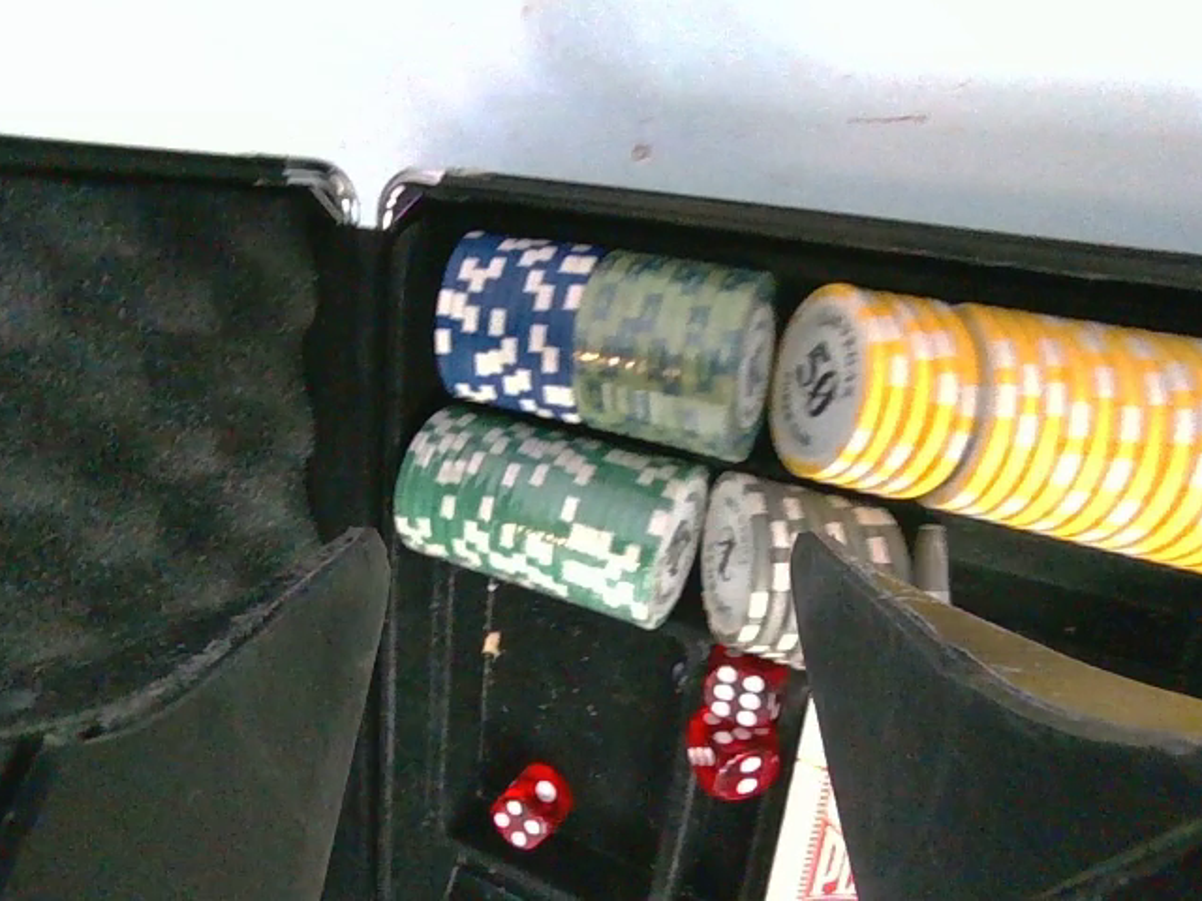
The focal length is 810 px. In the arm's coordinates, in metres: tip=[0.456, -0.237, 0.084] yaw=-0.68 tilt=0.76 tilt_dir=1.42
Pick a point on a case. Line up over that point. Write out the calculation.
Case: at (519, 680)
Going straight down, the gripper lands at: (636, 507)
Gap right in the image ~ -0.053 m
Gap up in the image ~ -0.074 m
Image right, in the arm's axes = (cos(yaw), sin(yaw)) = (cos(-0.68), sin(-0.68)) = (0.778, -0.629)
Image up, in the arm's axes = (-sin(yaw), cos(yaw)) = (0.629, 0.778)
Move = gap right * image right + gap up * image up = -0.053 * (0.778, -0.629) + (-0.074) * (0.629, 0.778) = (-0.088, -0.024) m
Goal = tip + move = (0.456, -0.237) + (-0.088, -0.024) = (0.368, -0.261) m
Length of the move = sqrt((-0.088)**2 + (-0.024)**2) = 0.091 m
Already lined up (within 0.02 m)? 0.091 >= 0.02, so no
